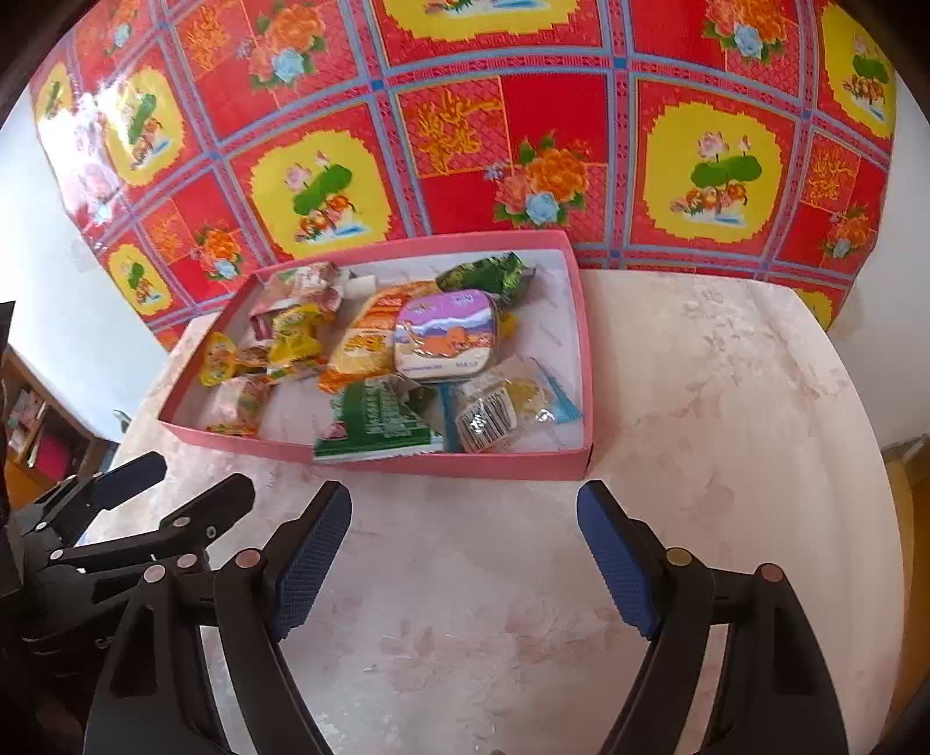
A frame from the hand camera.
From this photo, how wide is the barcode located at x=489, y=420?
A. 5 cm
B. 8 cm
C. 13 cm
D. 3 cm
D
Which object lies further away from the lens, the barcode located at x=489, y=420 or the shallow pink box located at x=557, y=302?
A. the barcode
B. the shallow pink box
B
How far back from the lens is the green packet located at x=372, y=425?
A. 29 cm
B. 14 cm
B
